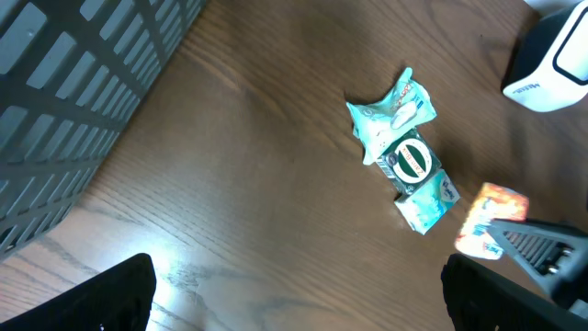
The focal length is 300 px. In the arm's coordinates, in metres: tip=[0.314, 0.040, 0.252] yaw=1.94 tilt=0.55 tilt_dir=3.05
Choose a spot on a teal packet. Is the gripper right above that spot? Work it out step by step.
Teal packet: at (384, 119)
Spot straight below the gripper: (235, 201)
Gap right in the image ≈ 0.167 m
Gap up in the image ≈ 0.098 m
Image right, in the arm's axes = (cos(yaw), sin(yaw)) = (cos(1.94), sin(1.94)) = (-0.361, 0.933)
Image up, in the arm's axes = (-sin(yaw), cos(yaw)) = (-0.933, -0.361)
Move = gap right * image right + gap up * image up = 0.167 * (-0.361, 0.933) + 0.098 * (-0.933, -0.361) = (-0.152, 0.120) m
Target = tip + move = (0.314, 0.040) + (-0.152, 0.120) = (0.162, 0.160) m
Length of the move = sqrt((-0.152)^2 + 0.120^2) = 0.194 m
Lined up (within 0.02 m)? 0.194 >= 0.02, so no
